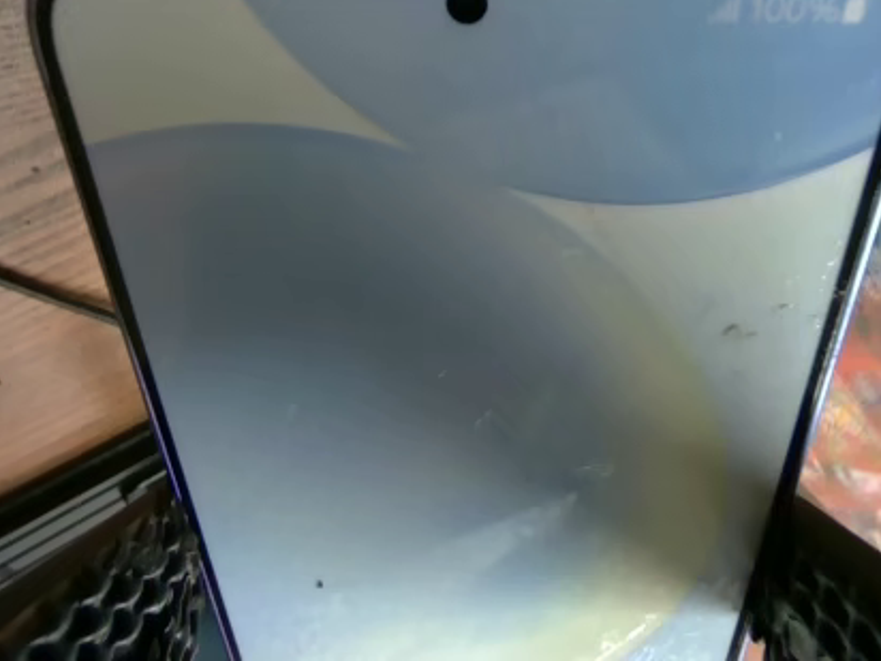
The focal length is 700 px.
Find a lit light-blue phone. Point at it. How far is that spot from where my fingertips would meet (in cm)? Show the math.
Where the fingertips would meet: pixel (487, 523), depth ≈ 9.5 cm
Lit light-blue phone: pixel (471, 298), depth ≈ 7.4 cm
Forward = object depth - fingertip depth = 7.4 - 9.5 = -2.1 cm
Right of the fingertips ≈ -0.1 cm
Down from the fingertips ≈ -3.1 cm
Distance = sqrt(forward^2 + right^2 + down^2) = sqrt((-2.1)^2 + (-0.1)^2 + (-3.1)^2) = 3.7 cm
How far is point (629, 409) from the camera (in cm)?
8.1
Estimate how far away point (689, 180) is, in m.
0.068
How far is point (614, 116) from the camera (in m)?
0.065
